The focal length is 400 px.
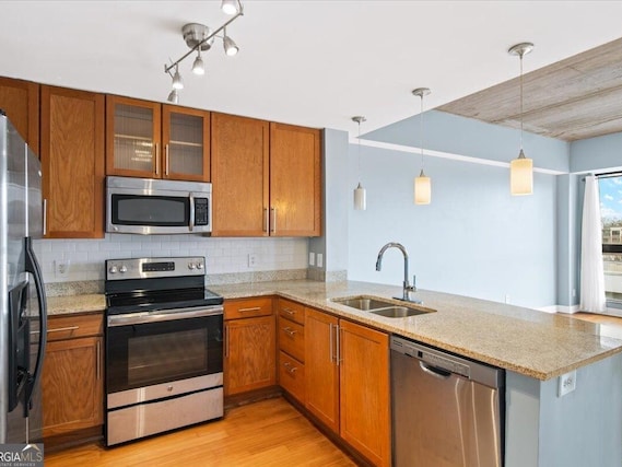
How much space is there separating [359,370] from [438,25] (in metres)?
1.81

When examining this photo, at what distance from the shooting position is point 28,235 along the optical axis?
1.52 m

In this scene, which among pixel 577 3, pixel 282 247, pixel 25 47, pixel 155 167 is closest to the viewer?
pixel 577 3

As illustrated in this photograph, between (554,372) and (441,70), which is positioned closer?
(554,372)

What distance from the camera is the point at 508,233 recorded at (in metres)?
5.61

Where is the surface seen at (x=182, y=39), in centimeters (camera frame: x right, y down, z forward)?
(-64, -97, 201)

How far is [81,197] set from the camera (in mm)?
2777

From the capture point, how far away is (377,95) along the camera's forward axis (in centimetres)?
281

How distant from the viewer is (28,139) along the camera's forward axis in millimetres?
2602

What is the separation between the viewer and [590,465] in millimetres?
1647

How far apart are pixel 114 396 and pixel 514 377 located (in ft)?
7.66

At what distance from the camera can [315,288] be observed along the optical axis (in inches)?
130

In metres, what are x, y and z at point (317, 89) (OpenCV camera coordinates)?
(0.05, -0.98, 2.69)

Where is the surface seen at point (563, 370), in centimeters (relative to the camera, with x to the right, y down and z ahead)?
(89, 48, 137)

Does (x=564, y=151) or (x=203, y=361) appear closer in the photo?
(x=203, y=361)

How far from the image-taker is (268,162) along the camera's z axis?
11.3 feet

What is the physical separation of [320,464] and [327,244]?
6.08 feet

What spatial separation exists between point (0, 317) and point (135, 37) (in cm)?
146

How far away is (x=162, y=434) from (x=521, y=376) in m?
2.32

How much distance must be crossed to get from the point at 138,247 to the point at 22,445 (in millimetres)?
1944

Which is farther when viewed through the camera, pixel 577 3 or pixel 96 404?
pixel 96 404

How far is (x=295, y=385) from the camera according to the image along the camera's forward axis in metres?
2.97

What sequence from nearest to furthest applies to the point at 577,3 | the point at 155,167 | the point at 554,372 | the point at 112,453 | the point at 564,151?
the point at 554,372
the point at 577,3
the point at 112,453
the point at 155,167
the point at 564,151
